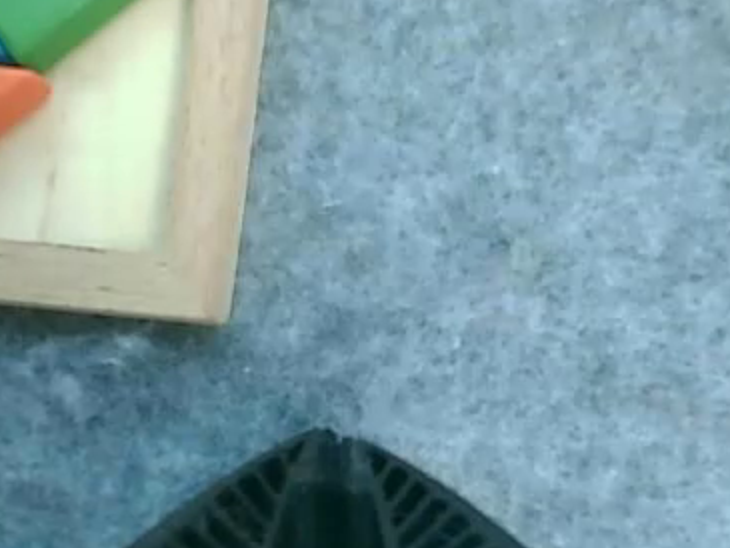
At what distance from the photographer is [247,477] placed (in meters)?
0.109

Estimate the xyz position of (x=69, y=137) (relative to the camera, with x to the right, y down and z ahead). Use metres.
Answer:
(-0.047, -0.022, 0.144)

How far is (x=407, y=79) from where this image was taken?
5.67 inches

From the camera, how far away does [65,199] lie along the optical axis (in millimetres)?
143

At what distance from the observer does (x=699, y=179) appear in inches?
5.44

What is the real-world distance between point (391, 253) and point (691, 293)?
0.046 m

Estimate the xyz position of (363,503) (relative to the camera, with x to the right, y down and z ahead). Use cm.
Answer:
(0.0, 2.7, 10.7)

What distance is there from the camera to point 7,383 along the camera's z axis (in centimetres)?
14.1

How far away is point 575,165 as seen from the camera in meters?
0.140

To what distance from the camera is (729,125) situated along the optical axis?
139 millimetres

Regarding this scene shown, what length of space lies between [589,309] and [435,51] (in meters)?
0.048

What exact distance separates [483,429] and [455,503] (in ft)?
0.105

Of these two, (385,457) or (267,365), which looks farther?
(267,365)

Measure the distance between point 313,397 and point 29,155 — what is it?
59mm

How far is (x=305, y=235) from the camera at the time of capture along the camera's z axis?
0.141 m

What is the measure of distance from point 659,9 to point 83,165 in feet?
0.309

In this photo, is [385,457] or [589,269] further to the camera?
[589,269]

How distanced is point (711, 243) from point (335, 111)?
0.062 metres

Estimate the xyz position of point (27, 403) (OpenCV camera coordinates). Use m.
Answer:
(-0.052, 0.020, 0.140)

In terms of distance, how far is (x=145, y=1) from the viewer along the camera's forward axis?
0.482ft
